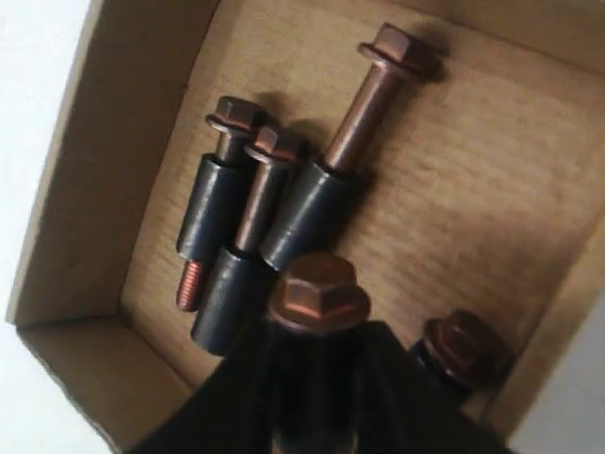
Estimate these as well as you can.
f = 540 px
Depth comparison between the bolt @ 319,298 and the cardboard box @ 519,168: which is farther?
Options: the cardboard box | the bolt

the cardboard box

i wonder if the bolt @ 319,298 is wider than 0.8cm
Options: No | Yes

Yes

